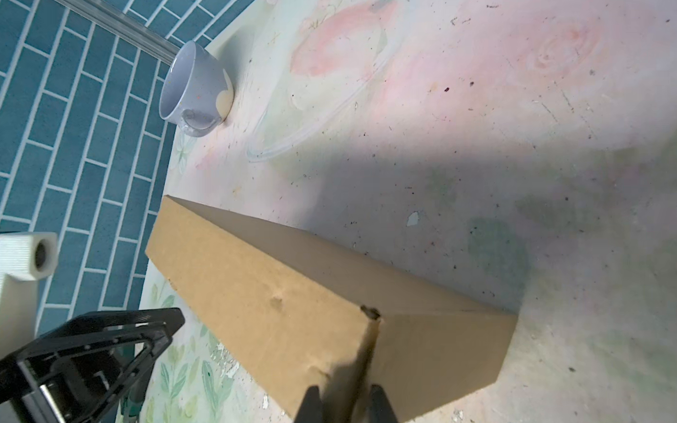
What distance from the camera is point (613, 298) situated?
0.165 meters

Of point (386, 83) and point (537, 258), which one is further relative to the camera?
point (386, 83)

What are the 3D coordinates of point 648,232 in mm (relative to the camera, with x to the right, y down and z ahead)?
(158, 10, 162)

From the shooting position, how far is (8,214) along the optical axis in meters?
0.538

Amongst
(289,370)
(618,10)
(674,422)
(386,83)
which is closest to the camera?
(289,370)

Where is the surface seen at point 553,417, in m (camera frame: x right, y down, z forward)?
(0.115, 0.103, 0.169)

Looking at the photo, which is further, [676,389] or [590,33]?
[590,33]

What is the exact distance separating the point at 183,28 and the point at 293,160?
1.738ft

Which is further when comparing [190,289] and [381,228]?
[381,228]

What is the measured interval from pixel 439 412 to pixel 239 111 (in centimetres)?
45.7

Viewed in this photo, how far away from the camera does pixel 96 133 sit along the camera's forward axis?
64.3 centimetres

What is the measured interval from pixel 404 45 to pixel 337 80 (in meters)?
0.085

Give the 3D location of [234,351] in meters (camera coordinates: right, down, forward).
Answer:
(-0.042, 0.053, 0.130)

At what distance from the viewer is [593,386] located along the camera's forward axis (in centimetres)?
16.2

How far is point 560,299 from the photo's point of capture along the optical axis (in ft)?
0.590

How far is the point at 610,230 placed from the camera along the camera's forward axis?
0.565 ft

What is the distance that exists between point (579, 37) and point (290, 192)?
278 mm

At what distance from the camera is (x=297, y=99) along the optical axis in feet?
1.345

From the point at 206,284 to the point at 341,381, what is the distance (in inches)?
3.69

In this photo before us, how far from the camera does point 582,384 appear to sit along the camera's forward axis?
0.539ft

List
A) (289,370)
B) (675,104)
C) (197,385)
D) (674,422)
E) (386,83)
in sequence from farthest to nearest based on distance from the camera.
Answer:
1. (197,385)
2. (386,83)
3. (675,104)
4. (674,422)
5. (289,370)

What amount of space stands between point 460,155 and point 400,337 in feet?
0.576

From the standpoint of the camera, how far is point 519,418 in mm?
179
